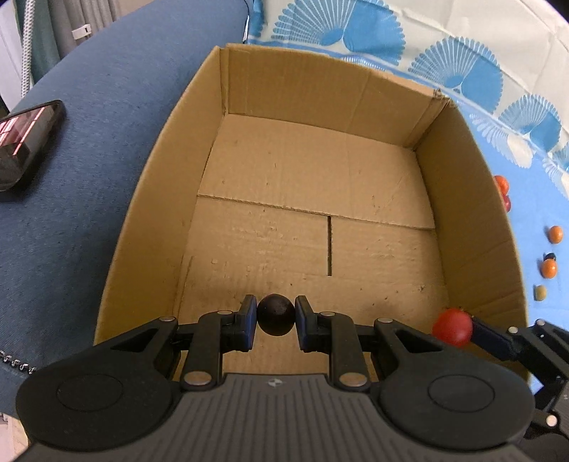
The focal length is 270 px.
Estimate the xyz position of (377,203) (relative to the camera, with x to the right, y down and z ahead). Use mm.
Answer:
(110, -38, 274)

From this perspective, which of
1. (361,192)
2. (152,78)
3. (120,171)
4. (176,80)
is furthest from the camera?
(361,192)

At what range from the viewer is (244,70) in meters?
0.247

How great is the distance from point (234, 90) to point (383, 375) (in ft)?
1.001

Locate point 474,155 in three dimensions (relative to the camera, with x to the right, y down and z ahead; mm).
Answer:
(201, -84, 205)

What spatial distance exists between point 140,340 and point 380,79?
0.308 m

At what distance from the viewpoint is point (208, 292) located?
214 mm

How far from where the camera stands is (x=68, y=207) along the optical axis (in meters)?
0.124

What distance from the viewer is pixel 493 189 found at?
0.180 meters

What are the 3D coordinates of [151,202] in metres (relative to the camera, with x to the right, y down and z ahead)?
(-0.079, -0.022, 0.152)

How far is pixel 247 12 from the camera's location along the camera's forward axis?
0.358 m

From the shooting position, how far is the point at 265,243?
24.2cm

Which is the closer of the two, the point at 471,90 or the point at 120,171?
the point at 120,171

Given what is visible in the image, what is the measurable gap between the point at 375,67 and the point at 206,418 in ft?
1.966

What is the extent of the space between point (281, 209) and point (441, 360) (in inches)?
8.38

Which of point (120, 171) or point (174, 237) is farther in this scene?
point (174, 237)

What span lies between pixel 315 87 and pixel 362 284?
0.714ft

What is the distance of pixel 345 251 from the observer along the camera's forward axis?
248 mm

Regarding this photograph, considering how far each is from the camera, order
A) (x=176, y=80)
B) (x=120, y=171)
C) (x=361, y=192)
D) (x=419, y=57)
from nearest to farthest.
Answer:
(x=120, y=171), (x=176, y=80), (x=361, y=192), (x=419, y=57)

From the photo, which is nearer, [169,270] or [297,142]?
[169,270]

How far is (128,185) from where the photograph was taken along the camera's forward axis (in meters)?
0.167

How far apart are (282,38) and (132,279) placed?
1.691ft

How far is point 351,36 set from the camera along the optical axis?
0.399 meters
